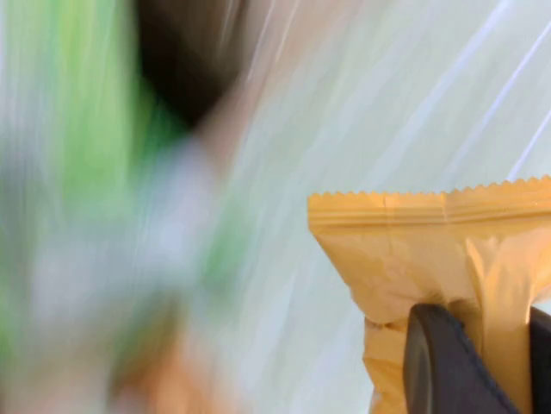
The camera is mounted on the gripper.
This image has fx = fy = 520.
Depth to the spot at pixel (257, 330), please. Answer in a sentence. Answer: Its depth is about 336 millimetres.
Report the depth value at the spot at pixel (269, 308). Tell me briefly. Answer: About 342 millimetres from the camera.
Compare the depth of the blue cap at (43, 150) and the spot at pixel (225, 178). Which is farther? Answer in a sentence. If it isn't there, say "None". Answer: None
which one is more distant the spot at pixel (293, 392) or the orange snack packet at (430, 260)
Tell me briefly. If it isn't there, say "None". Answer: The spot at pixel (293, 392), by depth.
